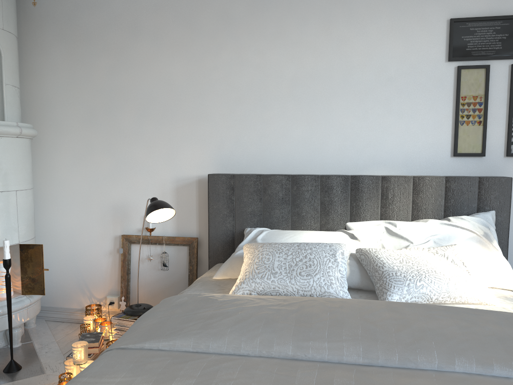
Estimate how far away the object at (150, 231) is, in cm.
293.2
